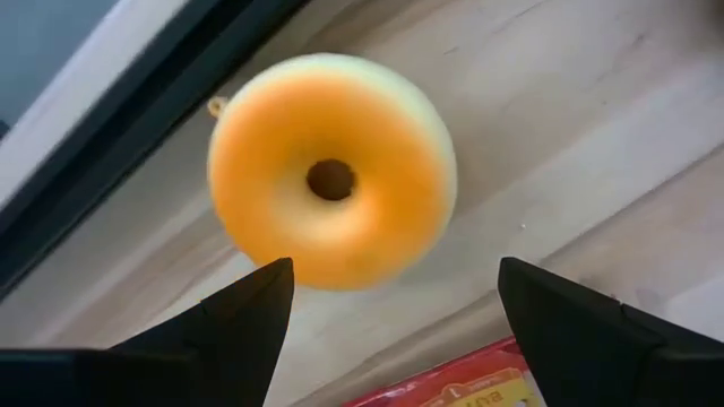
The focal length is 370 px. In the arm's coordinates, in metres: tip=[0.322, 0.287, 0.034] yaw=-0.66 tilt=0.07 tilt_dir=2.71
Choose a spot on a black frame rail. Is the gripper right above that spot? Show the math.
Black frame rail: at (102, 147)
Where the gripper would land: (398, 245)
Gap right in the picture ≈ -0.104 m
Gap up in the picture ≈ 0.032 m
Picture right, in the arm's axes = (cos(yaw), sin(yaw)) = (cos(-0.66), sin(-0.66)) = (0.790, -0.613)
Picture up, in the arm's axes = (-sin(yaw), cos(yaw)) = (0.613, 0.790)
Move = gap right × picture right + gap up × picture up = -0.104 × (0.790, -0.613) + 0.032 × (0.613, 0.790) = (-0.063, 0.089) m
New position = tip + move = (0.322, 0.287) + (-0.063, 0.089) = (0.259, 0.376) m
Distance to move = √((-0.063)² + 0.089²) = 0.109 m
Lined up (within 0.02 m)? 0.109 ≥ 0.02, so no
